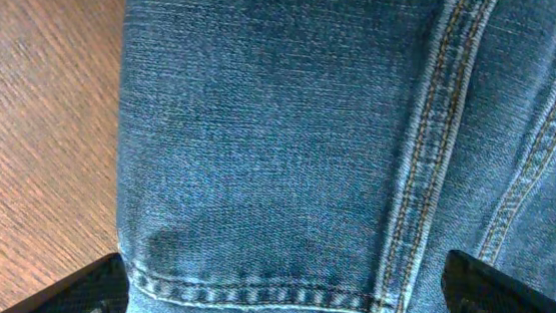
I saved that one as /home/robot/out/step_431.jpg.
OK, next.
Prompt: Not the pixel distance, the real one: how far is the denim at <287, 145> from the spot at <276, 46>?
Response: 0.030 m

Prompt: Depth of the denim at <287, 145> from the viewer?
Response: 0.105 m

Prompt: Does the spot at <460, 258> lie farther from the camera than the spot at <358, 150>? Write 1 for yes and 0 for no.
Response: 0

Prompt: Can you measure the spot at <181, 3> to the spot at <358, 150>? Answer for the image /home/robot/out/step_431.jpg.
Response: 0.070 m

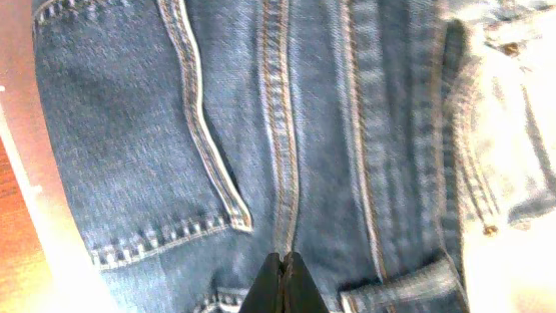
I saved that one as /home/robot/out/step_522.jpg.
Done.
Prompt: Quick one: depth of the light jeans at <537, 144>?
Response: 0.193 m

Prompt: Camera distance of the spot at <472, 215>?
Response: 0.197 m

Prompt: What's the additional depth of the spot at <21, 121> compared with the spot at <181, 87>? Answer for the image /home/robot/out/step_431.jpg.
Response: 0.034 m

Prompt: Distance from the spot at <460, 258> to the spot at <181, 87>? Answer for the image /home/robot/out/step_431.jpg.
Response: 0.091 m

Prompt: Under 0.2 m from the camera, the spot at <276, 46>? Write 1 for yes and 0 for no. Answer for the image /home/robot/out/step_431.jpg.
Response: 1

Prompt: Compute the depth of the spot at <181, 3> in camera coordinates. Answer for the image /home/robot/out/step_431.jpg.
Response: 0.090 m

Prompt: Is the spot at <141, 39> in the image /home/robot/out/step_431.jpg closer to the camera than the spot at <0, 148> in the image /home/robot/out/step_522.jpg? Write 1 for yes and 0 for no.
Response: 1

